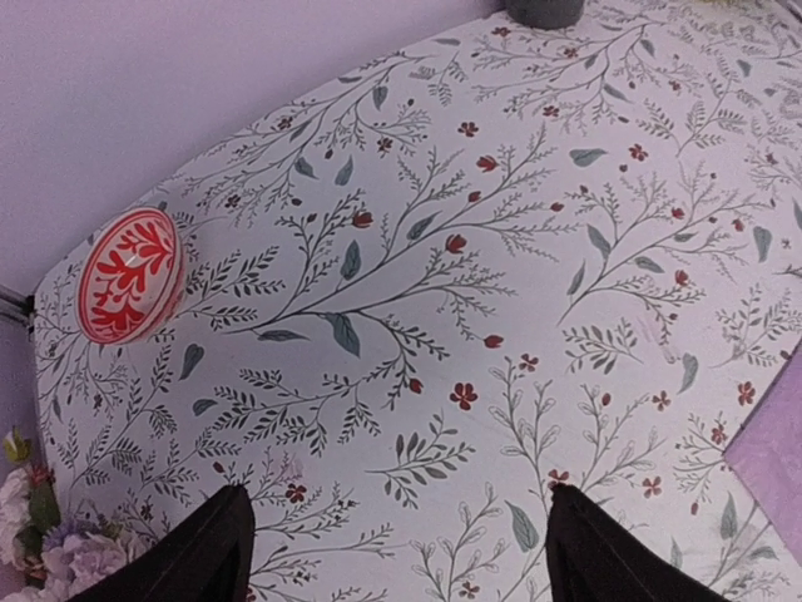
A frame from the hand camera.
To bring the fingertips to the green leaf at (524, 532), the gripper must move 3 inches right, 5 inches down and 3 inches forward.
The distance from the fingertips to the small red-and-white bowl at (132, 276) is 13 inches.
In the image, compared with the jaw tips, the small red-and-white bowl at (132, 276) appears higher.
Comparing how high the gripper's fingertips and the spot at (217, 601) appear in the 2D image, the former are higher.
